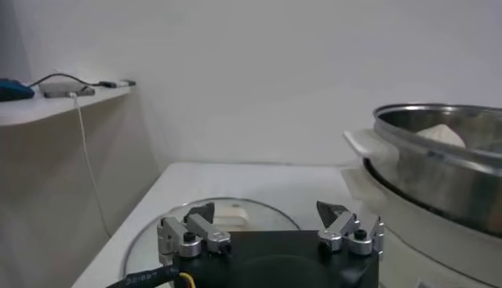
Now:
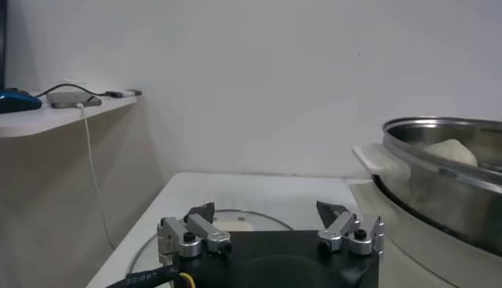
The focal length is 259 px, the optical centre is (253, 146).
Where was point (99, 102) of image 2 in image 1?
[92, 92]
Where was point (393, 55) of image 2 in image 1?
[386, 44]
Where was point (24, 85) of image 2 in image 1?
[15, 76]
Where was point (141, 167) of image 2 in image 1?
[136, 157]
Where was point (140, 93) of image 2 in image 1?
[134, 83]
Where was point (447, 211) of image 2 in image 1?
[433, 191]
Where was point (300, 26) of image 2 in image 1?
[293, 14]
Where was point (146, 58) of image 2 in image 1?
[139, 47]
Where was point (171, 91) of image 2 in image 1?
[165, 81]
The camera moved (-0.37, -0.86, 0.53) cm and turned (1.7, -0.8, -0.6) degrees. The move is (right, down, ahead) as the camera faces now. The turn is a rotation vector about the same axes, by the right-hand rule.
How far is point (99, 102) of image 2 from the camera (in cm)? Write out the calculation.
Same point in image 1: (92, 92)
Lens distortion: small
With the camera's turn undone = (92, 92) rotated by (-1.7, 0.8, 0.6) degrees = (98, 99)
Shift in y = 99 − 102 = -3 px, too small to triangulate
Depth ≈ 51.5 cm
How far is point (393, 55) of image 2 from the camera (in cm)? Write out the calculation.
Same point in image 1: (386, 44)
Lens distortion: small
With the camera's turn undone = (386, 44) rotated by (-1.7, 0.8, 0.6) degrees = (390, 53)
Shift in x = 390 − 393 = -3 px, too small to triangulate
Depth ≈ 61.4 cm
